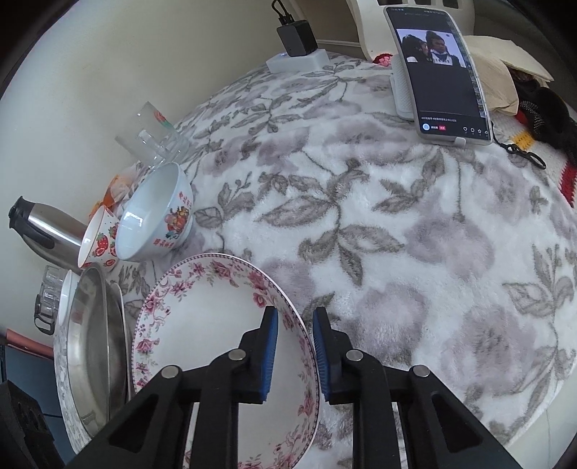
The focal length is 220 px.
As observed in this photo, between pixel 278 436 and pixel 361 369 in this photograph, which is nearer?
pixel 361 369

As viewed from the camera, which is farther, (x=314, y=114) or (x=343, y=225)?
(x=314, y=114)

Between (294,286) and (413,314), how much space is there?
0.081m

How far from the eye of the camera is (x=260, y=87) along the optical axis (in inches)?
12.17

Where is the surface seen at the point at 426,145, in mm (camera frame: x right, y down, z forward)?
(114, -93, 147)

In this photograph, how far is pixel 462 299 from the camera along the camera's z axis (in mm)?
105

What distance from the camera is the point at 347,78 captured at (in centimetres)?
23.1

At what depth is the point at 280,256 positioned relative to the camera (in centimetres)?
16.4

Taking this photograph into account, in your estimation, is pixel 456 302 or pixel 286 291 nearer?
pixel 456 302

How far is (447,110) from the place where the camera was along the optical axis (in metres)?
0.124

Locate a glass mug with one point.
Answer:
[151,137]

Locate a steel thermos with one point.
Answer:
[47, 227]

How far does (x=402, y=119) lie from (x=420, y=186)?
8.7cm

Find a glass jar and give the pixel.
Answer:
(49, 295)

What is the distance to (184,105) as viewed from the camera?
41.8 cm

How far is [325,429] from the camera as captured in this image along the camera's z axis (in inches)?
4.17

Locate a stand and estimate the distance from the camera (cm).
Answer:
(403, 95), 14.2 cm

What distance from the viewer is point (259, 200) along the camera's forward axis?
0.193m

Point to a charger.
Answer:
(297,47)

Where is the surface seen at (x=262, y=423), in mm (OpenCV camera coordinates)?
(-21, 116, 119)

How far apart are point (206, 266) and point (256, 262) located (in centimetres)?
4.0

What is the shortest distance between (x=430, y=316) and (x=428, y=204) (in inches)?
3.06
